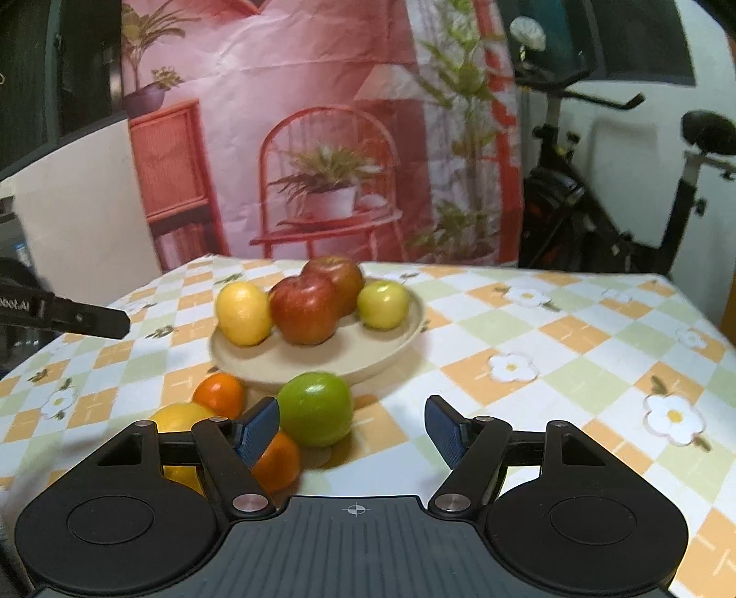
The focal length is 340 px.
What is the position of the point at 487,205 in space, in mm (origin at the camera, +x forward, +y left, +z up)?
(1090, -474, 407)

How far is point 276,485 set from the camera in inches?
6.45

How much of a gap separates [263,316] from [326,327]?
0.203ft

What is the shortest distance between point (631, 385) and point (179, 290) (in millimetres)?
597

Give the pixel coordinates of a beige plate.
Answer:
(369, 355)

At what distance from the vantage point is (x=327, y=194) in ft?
3.043

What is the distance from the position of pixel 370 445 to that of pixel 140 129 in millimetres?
947

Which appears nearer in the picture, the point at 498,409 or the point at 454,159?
the point at 498,409

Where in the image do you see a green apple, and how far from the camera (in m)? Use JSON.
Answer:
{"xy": [318, 408], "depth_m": 0.181}

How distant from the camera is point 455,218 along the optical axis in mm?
1079

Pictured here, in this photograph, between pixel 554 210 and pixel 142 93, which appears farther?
pixel 554 210

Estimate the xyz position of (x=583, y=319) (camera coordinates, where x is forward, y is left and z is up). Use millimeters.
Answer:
(283, -228, 2)

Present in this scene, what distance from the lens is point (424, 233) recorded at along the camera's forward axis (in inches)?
42.16

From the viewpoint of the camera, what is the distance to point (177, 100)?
67.8 cm

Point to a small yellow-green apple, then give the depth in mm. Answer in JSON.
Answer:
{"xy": [382, 304], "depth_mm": 295}

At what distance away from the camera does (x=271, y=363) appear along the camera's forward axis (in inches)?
11.33

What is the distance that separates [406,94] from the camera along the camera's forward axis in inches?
33.69

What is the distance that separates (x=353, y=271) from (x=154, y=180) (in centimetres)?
75.3

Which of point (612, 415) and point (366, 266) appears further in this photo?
point (366, 266)

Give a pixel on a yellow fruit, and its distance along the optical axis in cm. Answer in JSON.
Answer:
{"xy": [180, 422], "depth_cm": 15.0}

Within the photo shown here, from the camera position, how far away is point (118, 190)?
960 mm
